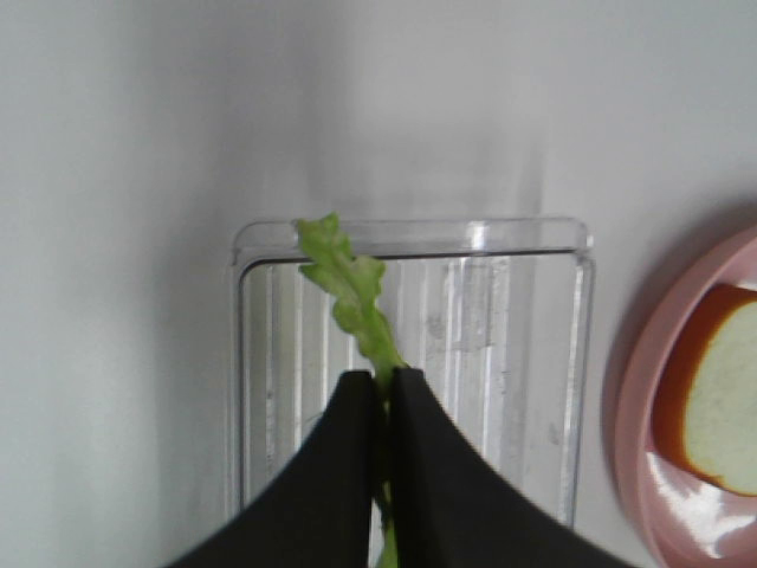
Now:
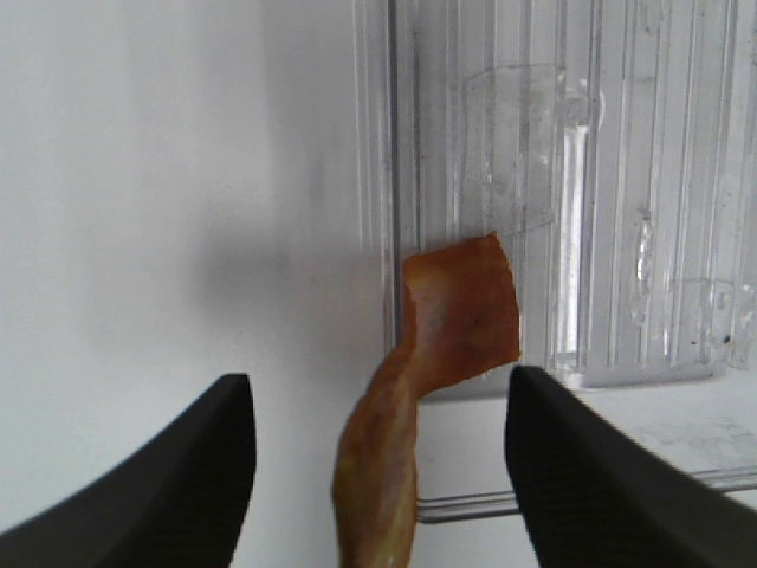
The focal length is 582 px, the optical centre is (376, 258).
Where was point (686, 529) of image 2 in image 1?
on the gripper
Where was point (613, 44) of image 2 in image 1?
hidden
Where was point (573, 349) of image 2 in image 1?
out of view
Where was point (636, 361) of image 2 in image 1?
out of view
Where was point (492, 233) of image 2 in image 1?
hidden
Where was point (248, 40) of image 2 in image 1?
[150, 411]
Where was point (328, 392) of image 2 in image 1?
out of view
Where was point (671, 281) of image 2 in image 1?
hidden
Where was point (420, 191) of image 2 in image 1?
hidden
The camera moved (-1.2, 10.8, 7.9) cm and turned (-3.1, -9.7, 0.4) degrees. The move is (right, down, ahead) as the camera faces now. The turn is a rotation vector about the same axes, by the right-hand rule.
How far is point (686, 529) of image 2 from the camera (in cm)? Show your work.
Match in image 1: it moves with the camera, so can't triangulate
Depth ~ 6.5 cm
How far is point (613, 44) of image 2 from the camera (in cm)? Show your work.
Match in image 1: hidden, so can't triangulate
Depth ~ 17.9 cm
